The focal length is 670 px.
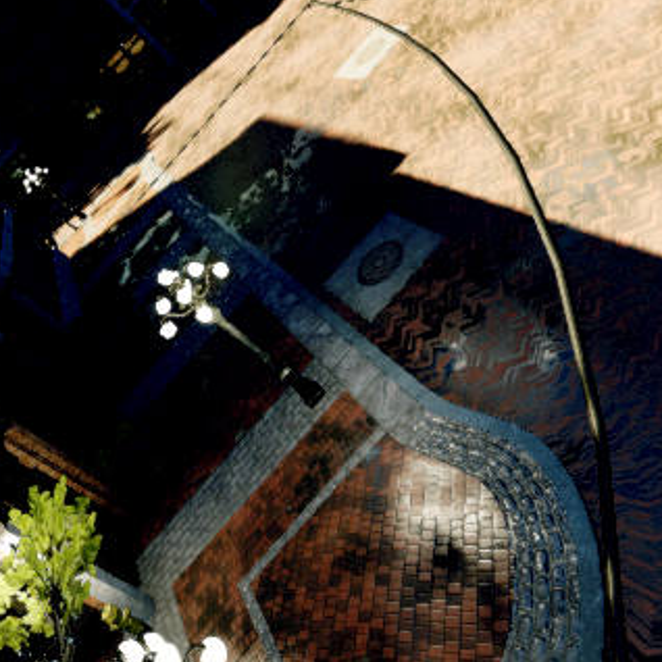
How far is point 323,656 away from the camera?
9.13 metres

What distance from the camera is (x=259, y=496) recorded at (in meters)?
11.6

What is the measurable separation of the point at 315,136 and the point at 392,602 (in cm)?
1334

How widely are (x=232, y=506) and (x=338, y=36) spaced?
17015mm

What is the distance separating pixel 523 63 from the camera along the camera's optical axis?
46.1ft

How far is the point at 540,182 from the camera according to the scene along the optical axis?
1171cm

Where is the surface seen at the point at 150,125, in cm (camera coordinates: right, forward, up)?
(-975, 3390, 1112)

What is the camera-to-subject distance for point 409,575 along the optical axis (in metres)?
9.06

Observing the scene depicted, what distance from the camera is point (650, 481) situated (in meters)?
8.05

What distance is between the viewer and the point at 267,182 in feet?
62.9

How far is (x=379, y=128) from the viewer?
16.5 meters

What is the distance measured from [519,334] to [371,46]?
42.7 feet

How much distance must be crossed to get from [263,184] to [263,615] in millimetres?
12481

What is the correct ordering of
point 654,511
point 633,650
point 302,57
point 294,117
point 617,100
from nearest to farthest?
point 633,650 < point 654,511 < point 617,100 < point 294,117 < point 302,57

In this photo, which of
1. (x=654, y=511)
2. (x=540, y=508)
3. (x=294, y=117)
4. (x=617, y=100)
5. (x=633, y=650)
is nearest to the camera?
(x=633, y=650)

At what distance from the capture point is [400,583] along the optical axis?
29.7ft

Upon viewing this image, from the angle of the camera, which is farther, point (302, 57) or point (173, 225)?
point (302, 57)

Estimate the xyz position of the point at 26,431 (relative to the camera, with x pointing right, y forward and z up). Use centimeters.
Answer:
(-605, 1266, -199)

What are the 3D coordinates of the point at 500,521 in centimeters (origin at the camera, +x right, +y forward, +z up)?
(192, 879, -220)

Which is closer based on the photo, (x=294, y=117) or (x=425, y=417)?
(x=425, y=417)

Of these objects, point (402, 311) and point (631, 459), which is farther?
point (402, 311)

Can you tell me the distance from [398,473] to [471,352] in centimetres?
211

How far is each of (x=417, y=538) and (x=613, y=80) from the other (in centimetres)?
835
